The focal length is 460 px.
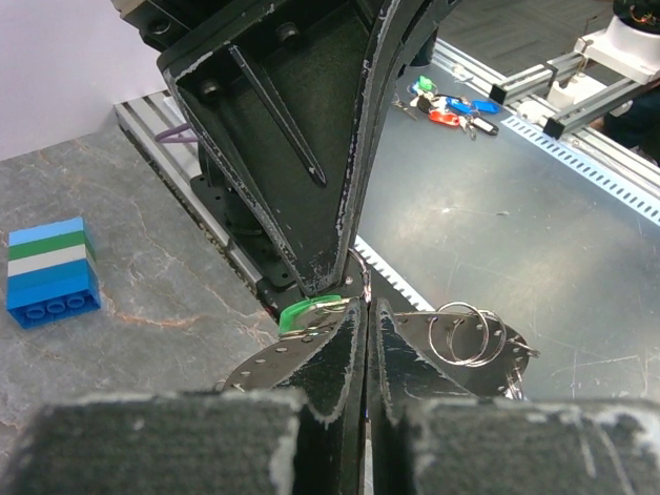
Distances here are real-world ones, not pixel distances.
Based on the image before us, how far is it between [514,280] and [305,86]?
413 mm

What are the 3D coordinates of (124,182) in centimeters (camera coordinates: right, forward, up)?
(-24.3, 56.8, 7.8)

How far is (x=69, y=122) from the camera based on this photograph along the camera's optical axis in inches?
25.56

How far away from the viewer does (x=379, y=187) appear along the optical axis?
0.58m

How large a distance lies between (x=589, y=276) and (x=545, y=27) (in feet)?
9.30

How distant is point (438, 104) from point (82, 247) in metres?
0.52

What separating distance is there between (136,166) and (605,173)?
635 millimetres

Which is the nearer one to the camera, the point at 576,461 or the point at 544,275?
the point at 576,461

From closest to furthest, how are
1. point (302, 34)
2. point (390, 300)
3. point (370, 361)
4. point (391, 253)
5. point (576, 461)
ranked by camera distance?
1. point (576, 461)
2. point (370, 361)
3. point (302, 34)
4. point (390, 300)
5. point (391, 253)

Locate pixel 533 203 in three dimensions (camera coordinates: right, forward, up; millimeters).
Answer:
(265, 569, 58)

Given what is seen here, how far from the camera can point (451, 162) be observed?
0.62 m

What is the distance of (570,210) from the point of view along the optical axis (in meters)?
0.56

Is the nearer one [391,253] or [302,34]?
[302,34]

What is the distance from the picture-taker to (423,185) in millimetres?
581

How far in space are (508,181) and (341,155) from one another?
515 millimetres

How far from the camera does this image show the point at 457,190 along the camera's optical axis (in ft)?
1.90

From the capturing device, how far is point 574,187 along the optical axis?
592 mm

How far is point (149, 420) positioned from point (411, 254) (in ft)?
1.58

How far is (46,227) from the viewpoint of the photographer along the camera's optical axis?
1.552 ft

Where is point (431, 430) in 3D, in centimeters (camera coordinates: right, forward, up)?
(0.7, 3.1, -1.3)

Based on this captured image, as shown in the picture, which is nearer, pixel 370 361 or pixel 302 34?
pixel 370 361

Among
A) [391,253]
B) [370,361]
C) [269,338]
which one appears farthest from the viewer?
[391,253]

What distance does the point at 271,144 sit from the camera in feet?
0.48
